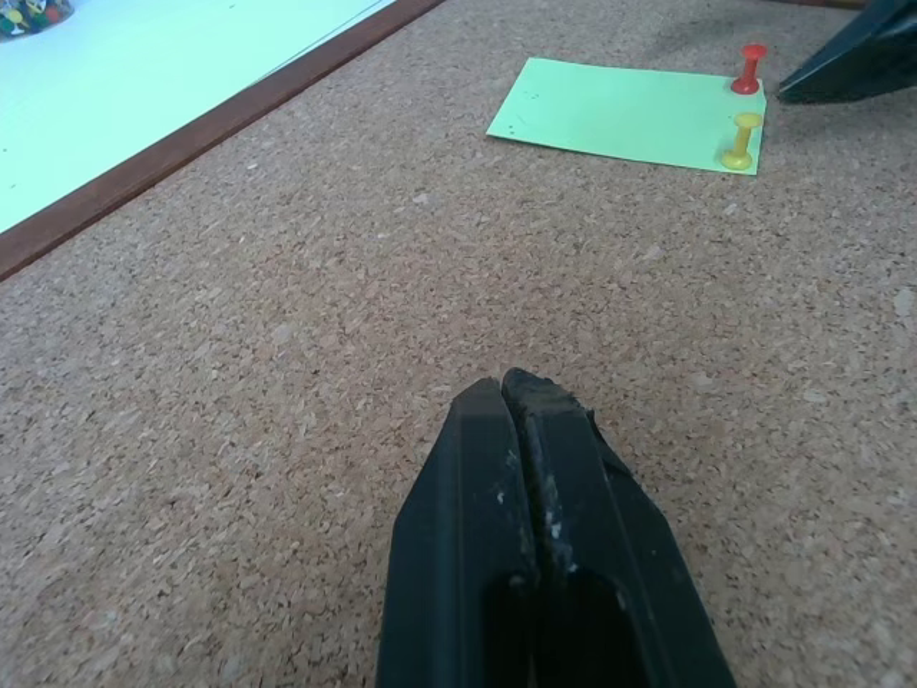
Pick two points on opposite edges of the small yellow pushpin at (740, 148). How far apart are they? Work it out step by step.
Actual span ≈ 1.5 cm
Edge pixels: (733, 170), (752, 114)
Span in the image = sqrt((752 - 733)^2 + (170 - 114)^2) = 59 px
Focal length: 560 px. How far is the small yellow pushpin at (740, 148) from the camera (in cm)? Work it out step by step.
Distance = focal length * actual span / span in the image = 560 * 1.5 / 59 = 14.2 cm
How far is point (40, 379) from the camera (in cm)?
12.4
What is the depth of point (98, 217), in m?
0.163
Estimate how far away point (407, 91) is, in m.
0.193
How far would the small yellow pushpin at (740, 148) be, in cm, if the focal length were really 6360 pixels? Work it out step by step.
Distance = focal length * actual span / span in the image = 6360 * 1.5 / 59 = 161.7 cm
